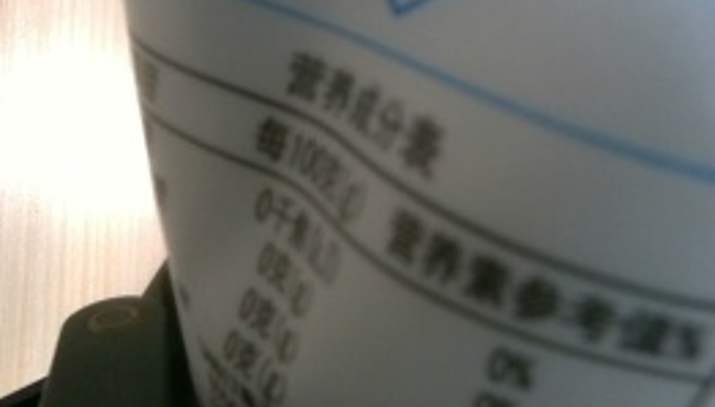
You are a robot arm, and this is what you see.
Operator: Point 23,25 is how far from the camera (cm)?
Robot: 18.6 cm
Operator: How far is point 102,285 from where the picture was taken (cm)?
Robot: 24.5 cm
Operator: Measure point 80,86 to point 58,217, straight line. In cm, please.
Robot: 5.1 cm
